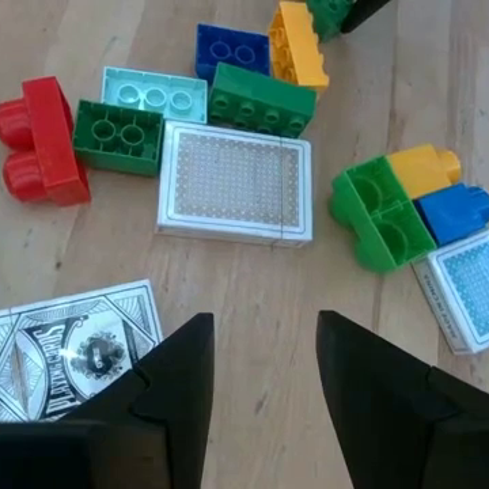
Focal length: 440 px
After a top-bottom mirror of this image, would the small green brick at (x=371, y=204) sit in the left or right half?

right

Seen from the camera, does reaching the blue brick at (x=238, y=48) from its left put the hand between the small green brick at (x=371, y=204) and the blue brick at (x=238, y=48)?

no

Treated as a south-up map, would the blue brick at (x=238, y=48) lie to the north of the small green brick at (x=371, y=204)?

no

